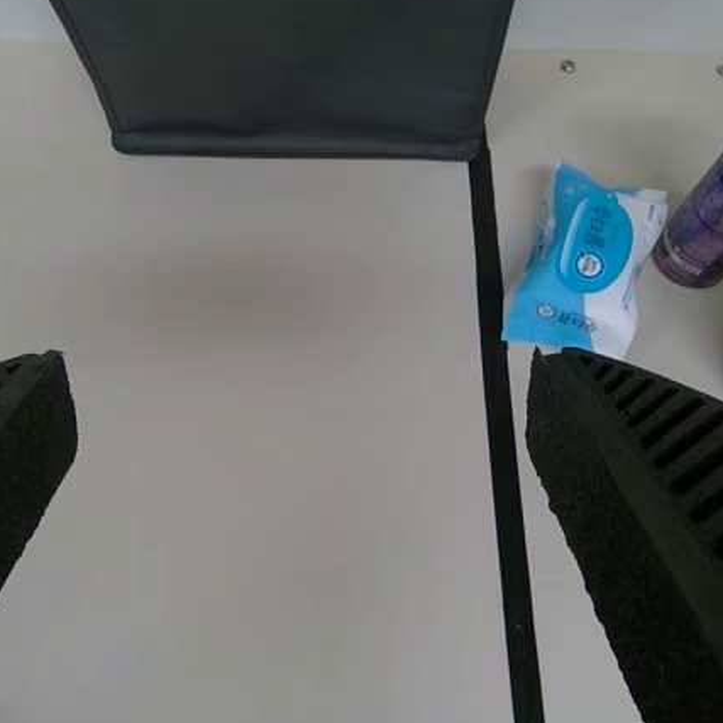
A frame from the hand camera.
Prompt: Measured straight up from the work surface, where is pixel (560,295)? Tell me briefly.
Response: It's 4.7 centimetres up.

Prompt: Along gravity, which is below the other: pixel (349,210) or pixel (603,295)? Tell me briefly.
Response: It's pixel (349,210).

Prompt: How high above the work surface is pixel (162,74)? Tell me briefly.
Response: Its height is 7.9 centimetres.

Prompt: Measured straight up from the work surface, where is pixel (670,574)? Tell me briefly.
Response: It's 36.5 centimetres up.

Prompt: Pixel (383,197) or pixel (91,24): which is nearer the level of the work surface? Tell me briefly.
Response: Pixel (383,197) is lower.

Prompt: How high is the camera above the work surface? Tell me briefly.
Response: The camera is at 43.6 centimetres.

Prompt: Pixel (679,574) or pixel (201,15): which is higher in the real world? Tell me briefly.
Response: Pixel (679,574) is higher.

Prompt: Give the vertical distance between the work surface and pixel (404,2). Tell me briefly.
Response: It's 14.4 centimetres up.

